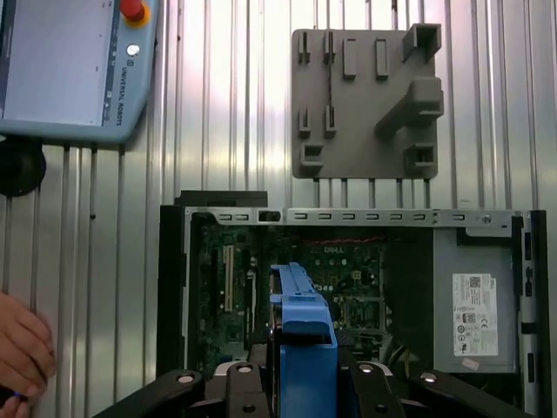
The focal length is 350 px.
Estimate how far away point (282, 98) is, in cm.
50.0
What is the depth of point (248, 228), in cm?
47.2
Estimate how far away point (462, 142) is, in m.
0.50
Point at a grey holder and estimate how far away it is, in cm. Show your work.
Location: (368, 93)
Edges: (367, 30), (367, 178)
Span in the image = 178 - 30 = 148 px
Actual span: about 21.5 cm
Distance from the camera = focal length * actual span / span in the image = 350 * 21.5 / 148 = 50.8 cm
